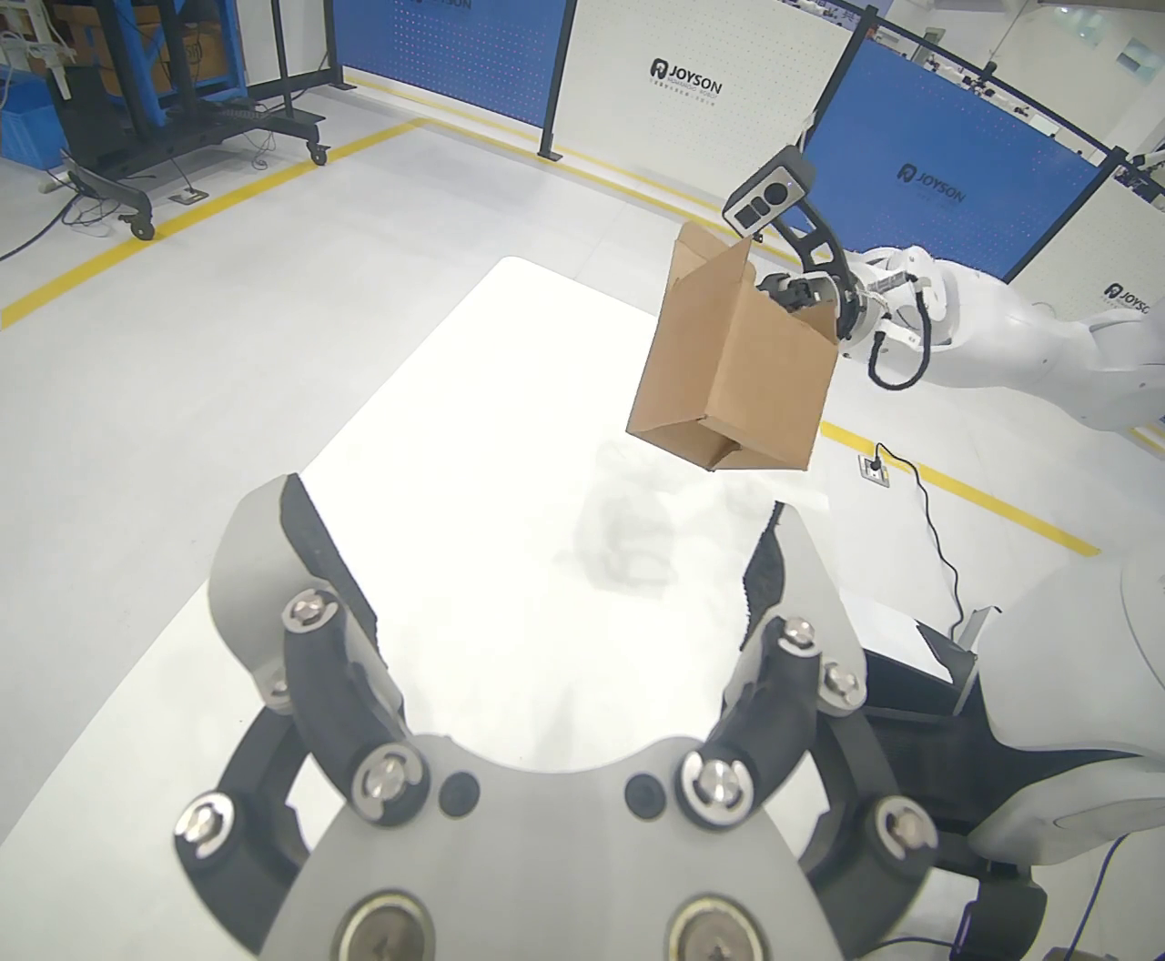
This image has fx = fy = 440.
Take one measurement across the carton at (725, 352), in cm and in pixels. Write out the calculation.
Physical span: about 10.8 cm
Edges: (654, 334), (830, 380)
Span in the image = sqrt((830 - 654)^2 + (380 - 334)^2) = 182 px
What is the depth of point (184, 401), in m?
1.120
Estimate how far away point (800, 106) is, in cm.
217.7
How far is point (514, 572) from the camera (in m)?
0.418
